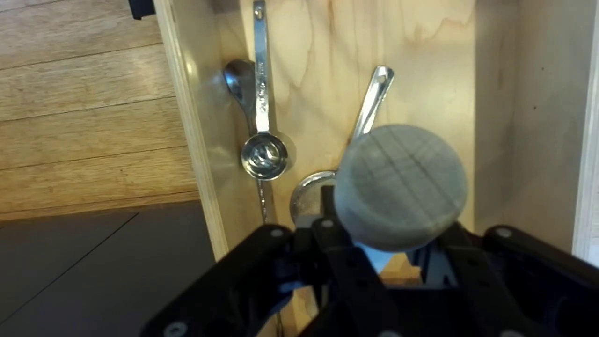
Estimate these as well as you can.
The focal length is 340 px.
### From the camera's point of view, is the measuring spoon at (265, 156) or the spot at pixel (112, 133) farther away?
the spot at pixel (112, 133)

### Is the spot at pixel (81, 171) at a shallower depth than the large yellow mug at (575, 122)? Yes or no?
There isn't a large yellow mug in this view.

